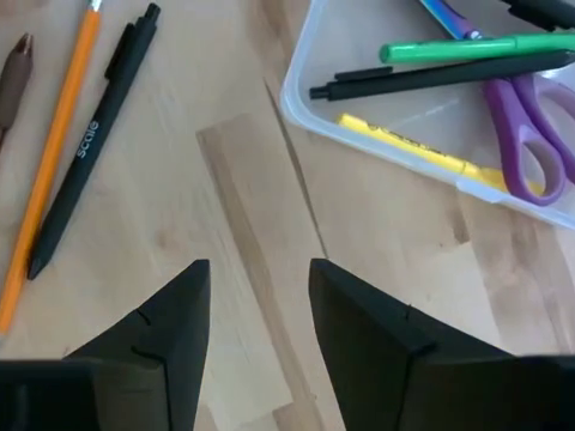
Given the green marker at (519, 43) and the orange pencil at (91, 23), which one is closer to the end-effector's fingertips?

orange pencil

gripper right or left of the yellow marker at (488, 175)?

left

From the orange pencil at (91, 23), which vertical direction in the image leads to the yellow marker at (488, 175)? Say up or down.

down

